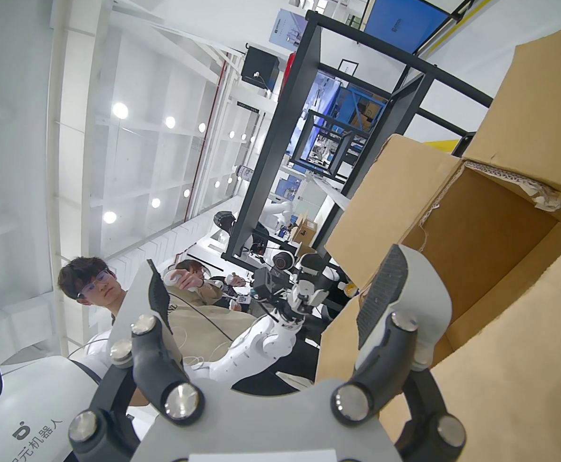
Distance of the point at x=509, y=449 from the lens?

99 mm.

Distance of the point at x=432, y=388 from the lens?

73 mm.

Distance of the point at x=154, y=343 from the lens?

71 mm.

